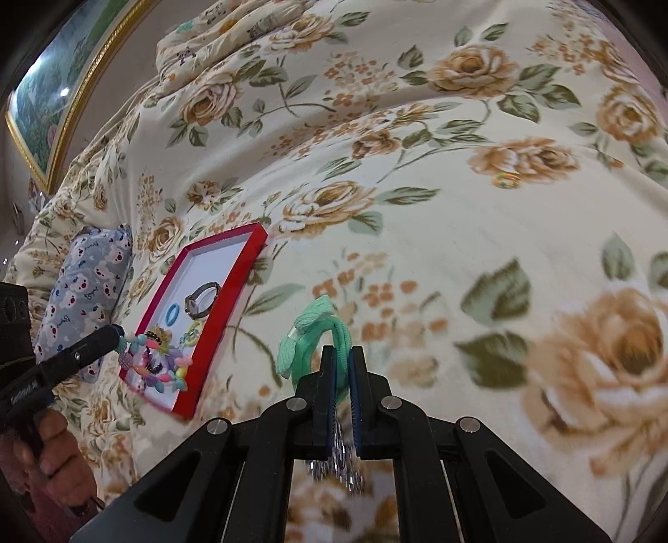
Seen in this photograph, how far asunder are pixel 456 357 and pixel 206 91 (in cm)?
69.1

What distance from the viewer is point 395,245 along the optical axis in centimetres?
23.8

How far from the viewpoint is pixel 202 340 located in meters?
0.253

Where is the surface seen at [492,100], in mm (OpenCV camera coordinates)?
(280, -338, 313)

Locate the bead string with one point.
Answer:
[159, 368]

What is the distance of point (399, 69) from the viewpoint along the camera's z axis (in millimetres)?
361

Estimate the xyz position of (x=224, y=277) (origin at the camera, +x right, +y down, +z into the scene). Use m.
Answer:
(-0.170, -0.013, 0.355)

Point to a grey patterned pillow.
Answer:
(88, 284)

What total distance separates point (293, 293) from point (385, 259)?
100 mm

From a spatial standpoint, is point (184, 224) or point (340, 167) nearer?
point (340, 167)

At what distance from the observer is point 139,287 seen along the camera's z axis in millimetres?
586

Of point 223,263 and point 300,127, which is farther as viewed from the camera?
point 300,127

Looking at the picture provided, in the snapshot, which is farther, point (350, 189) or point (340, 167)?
point (340, 167)

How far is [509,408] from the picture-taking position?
4.40 inches

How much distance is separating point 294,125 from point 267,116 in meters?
0.070

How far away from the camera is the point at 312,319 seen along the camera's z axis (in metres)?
0.121

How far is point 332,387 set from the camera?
8.8cm

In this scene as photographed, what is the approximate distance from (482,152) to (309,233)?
0.832 ft

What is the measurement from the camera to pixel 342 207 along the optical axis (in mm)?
314

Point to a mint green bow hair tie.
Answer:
[309,338]
